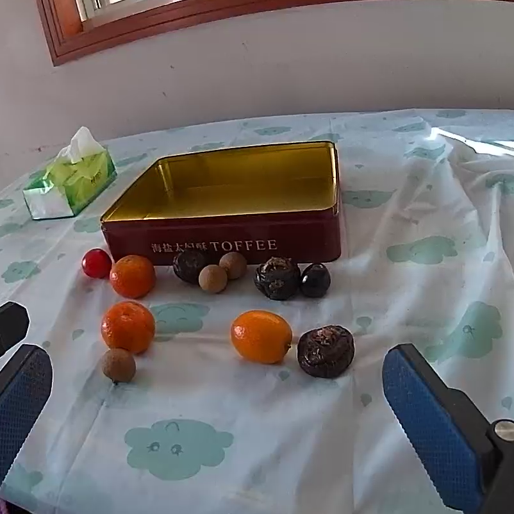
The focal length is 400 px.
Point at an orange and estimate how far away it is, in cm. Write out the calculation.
Position in the image: (260, 334)
Edge pixels: (231, 337), (291, 337)
Apparent size = 291 − 231 = 60 px
Actual size ≈ 4.0 cm
Distance = focal length × actual size / apparent size = 400 × 4.0 / 60 = 26.7 cm
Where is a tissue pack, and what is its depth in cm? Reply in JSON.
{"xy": [82, 169], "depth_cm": 57.1}
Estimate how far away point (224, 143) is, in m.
0.689
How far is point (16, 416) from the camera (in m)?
0.080
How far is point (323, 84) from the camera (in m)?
0.802
